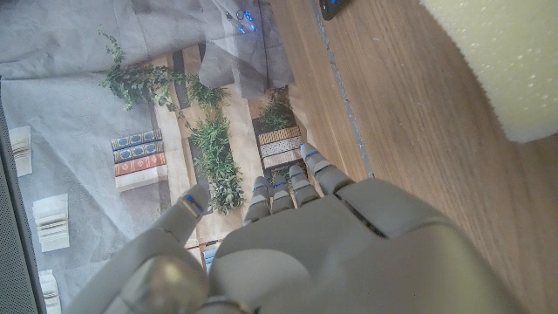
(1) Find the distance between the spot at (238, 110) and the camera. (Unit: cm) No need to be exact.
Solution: ~54 cm.
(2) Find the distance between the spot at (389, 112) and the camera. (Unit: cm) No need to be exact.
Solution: ~21 cm.
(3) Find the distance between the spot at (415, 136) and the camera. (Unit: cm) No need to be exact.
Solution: ~18 cm.
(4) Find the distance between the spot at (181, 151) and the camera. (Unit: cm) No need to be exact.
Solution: ~54 cm.
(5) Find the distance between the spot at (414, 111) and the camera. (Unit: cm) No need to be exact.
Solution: ~18 cm.
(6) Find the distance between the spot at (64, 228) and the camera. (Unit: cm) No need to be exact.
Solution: ~52 cm.
